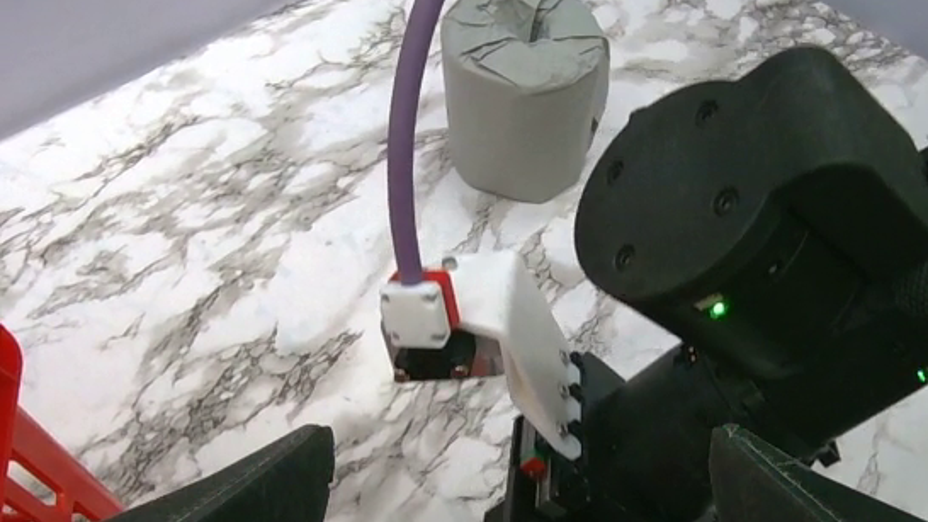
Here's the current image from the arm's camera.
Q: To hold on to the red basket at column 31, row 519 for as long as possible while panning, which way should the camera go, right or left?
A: left
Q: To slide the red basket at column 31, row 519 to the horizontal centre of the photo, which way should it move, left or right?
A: right
